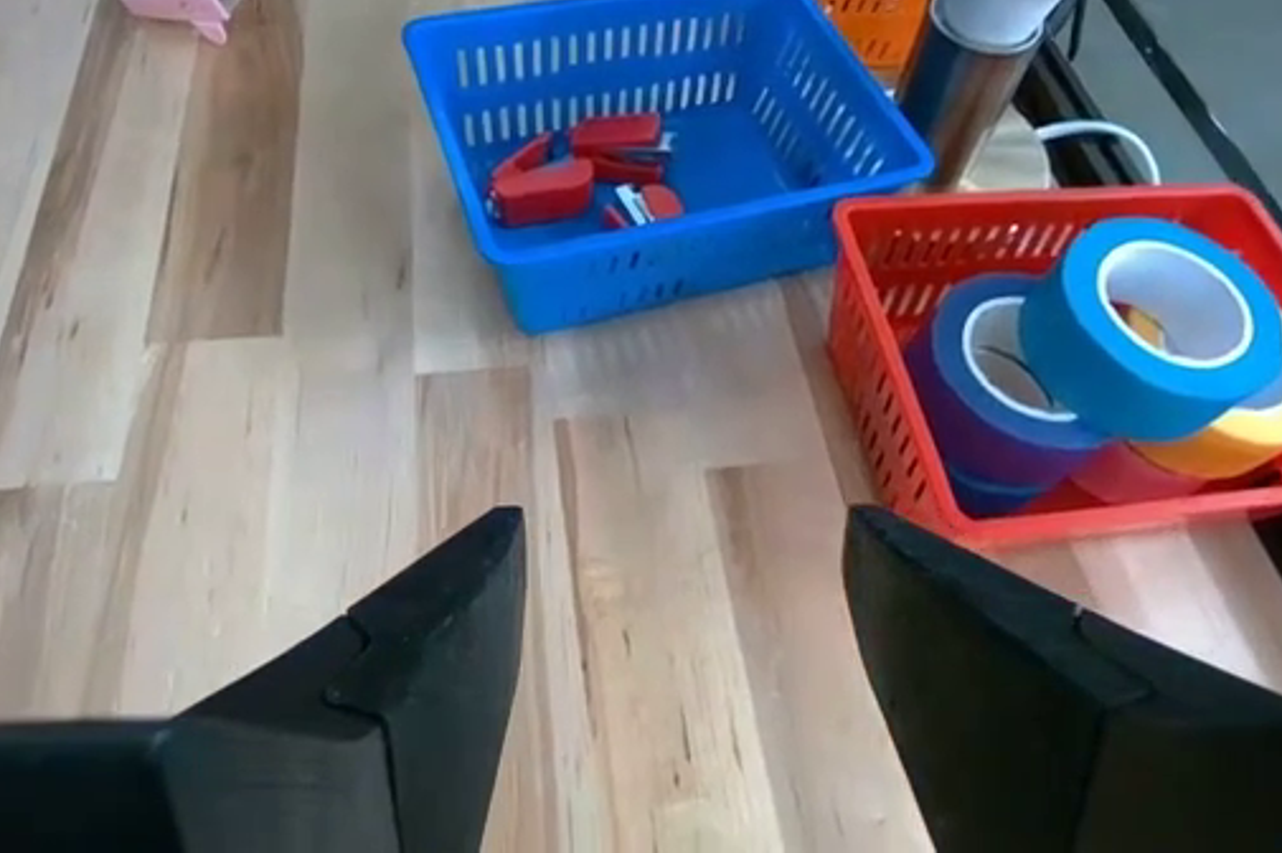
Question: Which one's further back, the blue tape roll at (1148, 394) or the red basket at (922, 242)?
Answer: the red basket

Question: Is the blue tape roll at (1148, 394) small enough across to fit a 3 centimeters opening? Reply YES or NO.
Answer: NO

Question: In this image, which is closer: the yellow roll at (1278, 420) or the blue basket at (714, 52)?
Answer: the yellow roll

